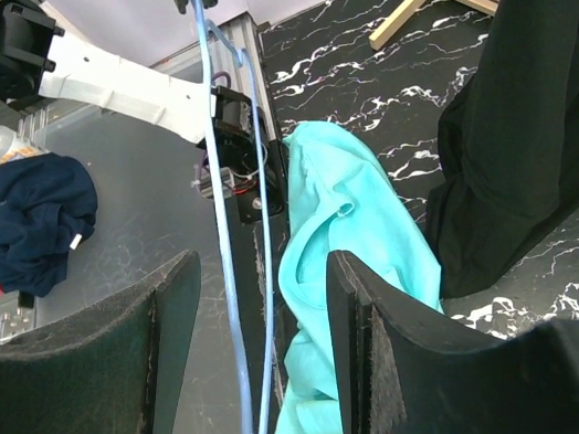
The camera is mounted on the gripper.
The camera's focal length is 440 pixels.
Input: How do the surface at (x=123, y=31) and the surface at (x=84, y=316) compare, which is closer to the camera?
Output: The surface at (x=84, y=316).
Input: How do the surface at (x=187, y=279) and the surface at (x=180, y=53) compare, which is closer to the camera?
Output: The surface at (x=187, y=279).
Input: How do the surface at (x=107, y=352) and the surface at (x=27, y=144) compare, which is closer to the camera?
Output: The surface at (x=107, y=352).
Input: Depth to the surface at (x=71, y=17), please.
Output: 0.741 m.
